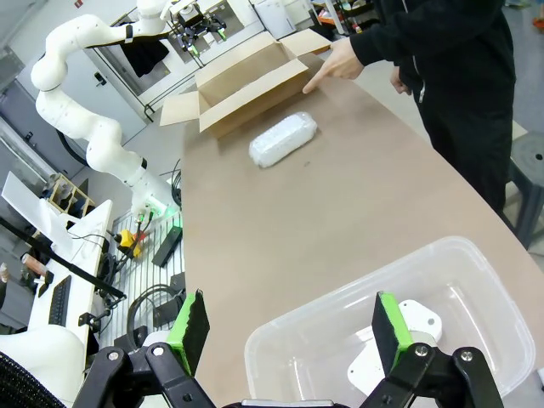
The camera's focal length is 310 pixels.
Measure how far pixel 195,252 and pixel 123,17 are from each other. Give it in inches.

137.3in.

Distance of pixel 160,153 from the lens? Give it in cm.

316.9cm.

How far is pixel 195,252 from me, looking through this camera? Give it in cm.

69.9cm.

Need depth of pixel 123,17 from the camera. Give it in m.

2.775m.

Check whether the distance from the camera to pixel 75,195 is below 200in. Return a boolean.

True

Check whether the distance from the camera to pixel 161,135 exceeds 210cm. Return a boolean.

True

